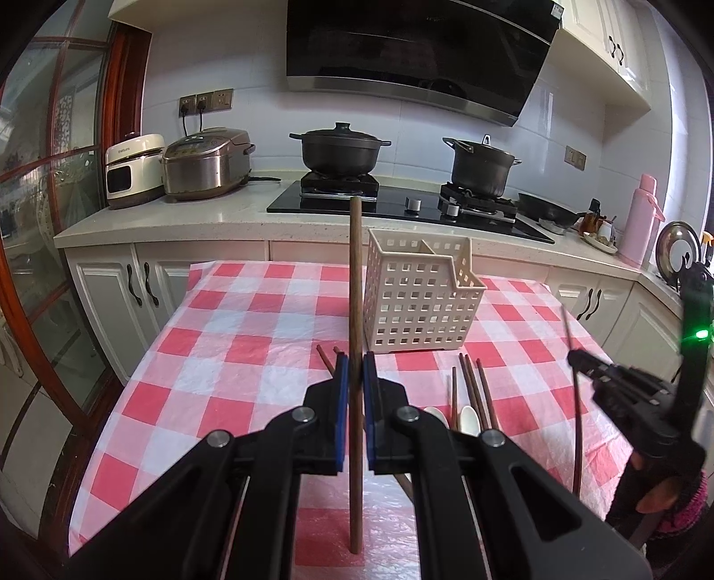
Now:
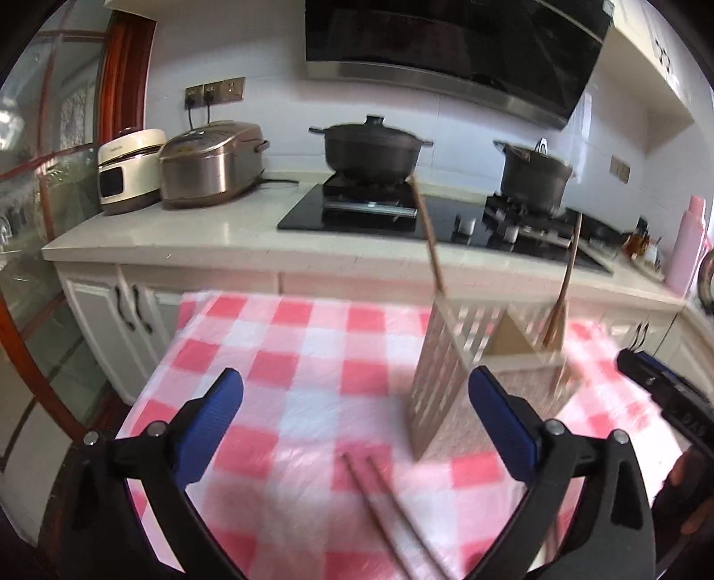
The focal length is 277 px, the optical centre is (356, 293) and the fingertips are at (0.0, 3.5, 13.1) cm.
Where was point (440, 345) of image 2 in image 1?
[373, 256]
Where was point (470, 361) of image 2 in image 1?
[383, 252]
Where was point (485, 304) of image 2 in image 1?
[406, 236]
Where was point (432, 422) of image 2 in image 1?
[371, 309]
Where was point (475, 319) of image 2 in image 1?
[399, 246]
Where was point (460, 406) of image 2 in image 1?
[384, 287]
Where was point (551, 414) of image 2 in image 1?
[467, 313]
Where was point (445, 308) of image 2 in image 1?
[377, 236]
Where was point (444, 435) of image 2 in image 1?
[382, 319]
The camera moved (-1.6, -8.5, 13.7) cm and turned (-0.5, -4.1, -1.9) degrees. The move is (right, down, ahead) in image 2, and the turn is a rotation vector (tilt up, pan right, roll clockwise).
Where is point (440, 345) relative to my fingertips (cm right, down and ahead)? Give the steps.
In image 1: (373, 256)
Lens distortion: small
Without the rotation = (373, 256) rotated by (0.5, 4.1, 1.9) degrees = (394, 254)
Parallax in y = 254 − 345 = -91 px
Pixels from centre = 254 − 293 = -39 px
Depth = (focal length × move down − pixels from centre × move ahead) ÷ parallax = (277 × (-8.5) − (-39) × 13.7) ÷ (-91) = (-2354.5 − (-534.3)) ÷ (-91) = -1820.2 ÷ (-91) = 20.0 cm
Right of the camera ≈ 6.4 cm
Down from the camera ≈ 3.9 cm
From the fingertips = (right, down, depth) − fingertips = (6.4, 3.9, 20.0) − (0.0, 3.5, 13.1) = (6.4, 0.4, 6.9) cm
Would closing now pinch that exact spot? no
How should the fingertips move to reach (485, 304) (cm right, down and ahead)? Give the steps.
In image 1: (406, 236)
Lens distortion: small
Without the rotation = (406, 236) rotated by (0.5, 4.1, 1.9) degrees = (429, 235)
Parallax in y = 235 − 304 = -69 px
Pixels from centre = 235 − 293 = -58 px
Depth = (focal length × move down − pixels from centre × move ahead) ÷ parallax = (277 × (-8.5) − (-58) × 13.7) ÷ (-69) = (-2354.5 − (-794.6)) ÷ (-69) = -1559.9 ÷ (-69) = 22.6 cm
Right of the camera ≈ 11.5 cm
Down from the camera ≈ 0.9 cm
From the fingertips = (right, down, depth) − fingertips = (11.5, 0.9, 22.6) − (0.0, 3.5, 13.1) = (11.5, -2.6, 9.5) cm
Would closing now pinch that exact spot? no
